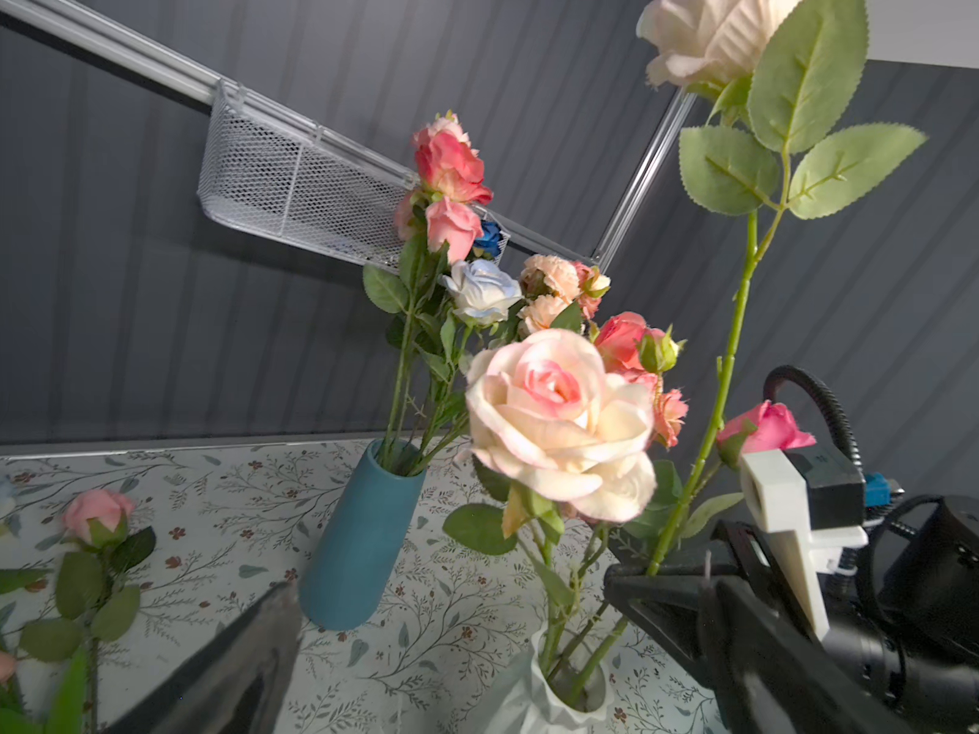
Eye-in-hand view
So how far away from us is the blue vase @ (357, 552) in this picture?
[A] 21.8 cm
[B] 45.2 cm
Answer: B
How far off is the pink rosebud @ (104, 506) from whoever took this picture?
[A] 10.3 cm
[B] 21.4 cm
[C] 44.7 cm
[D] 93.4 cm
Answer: C
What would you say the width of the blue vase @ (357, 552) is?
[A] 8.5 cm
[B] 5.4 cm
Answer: A
